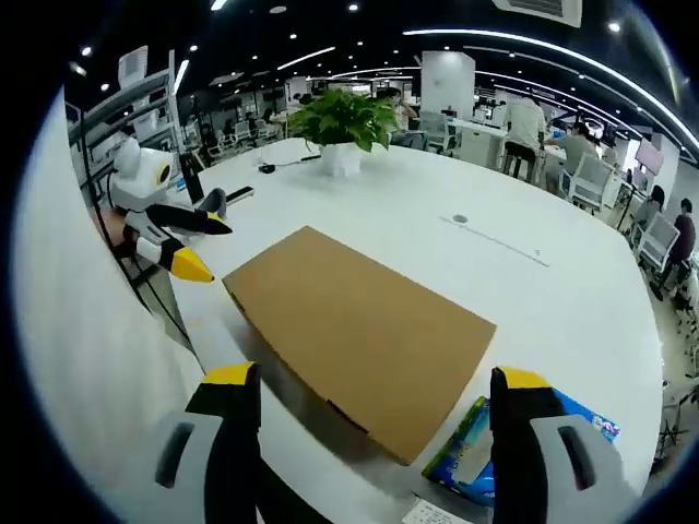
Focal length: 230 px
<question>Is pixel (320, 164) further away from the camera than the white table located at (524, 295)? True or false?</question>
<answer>True</answer>
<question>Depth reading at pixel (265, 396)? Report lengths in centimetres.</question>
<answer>23.2 cm</answer>
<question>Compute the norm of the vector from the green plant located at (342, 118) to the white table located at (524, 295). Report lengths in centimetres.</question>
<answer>67.3 cm</answer>
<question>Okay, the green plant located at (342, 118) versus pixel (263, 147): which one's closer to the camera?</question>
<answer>The green plant located at (342, 118)</answer>
